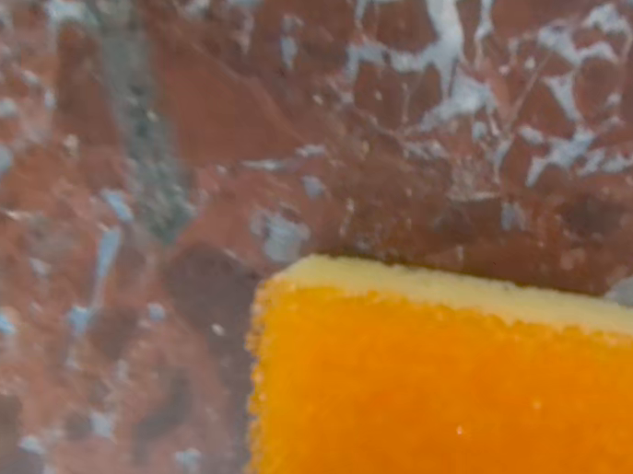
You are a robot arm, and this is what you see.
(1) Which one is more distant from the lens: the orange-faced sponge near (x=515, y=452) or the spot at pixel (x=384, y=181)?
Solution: The spot at pixel (x=384, y=181).
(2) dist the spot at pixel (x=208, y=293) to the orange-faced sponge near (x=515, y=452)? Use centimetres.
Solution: 5.7 cm.
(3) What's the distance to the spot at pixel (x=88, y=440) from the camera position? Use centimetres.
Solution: 12.4 cm.
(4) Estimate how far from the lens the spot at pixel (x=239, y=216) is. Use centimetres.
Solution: 10.6 cm.
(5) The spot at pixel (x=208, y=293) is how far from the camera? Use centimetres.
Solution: 11.0 cm.
